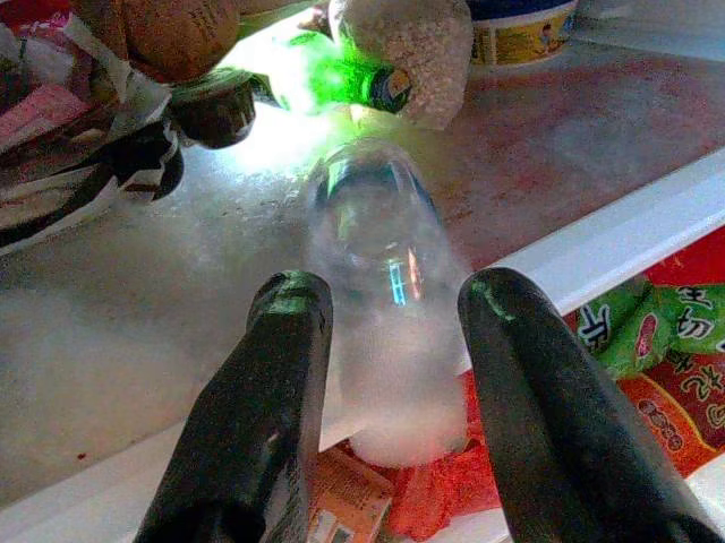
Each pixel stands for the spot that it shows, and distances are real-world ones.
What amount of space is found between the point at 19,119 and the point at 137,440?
0.164 meters

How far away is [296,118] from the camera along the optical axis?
35.5 cm

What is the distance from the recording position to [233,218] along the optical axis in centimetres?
25.2

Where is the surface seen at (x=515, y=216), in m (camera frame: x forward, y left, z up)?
(0.205, -0.066, 0.025)

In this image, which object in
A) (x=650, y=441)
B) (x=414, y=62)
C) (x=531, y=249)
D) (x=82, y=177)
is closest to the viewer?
(x=650, y=441)

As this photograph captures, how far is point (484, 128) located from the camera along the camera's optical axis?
286 mm

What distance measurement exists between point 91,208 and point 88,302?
2.16 inches

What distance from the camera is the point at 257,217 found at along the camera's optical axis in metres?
0.248

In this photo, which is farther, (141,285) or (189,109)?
(189,109)

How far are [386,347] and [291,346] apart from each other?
0.052 metres

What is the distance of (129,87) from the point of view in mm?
235

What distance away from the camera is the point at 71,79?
0.740 ft

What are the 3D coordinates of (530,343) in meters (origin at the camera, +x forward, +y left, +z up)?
(0.071, -0.025, -0.011)

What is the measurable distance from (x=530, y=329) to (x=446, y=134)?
0.781ft

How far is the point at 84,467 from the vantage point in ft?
0.453

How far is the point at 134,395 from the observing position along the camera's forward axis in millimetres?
161

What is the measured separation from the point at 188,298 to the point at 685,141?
25.5 cm

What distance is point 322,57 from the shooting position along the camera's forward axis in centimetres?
30.7

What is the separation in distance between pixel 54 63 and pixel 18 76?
1.8 cm

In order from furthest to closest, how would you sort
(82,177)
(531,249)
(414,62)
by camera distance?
(414,62) → (82,177) → (531,249)

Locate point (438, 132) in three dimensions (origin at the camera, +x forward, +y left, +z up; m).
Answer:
(0.293, -0.045, 0.089)

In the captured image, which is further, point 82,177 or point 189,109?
point 189,109

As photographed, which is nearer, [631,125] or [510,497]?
[510,497]
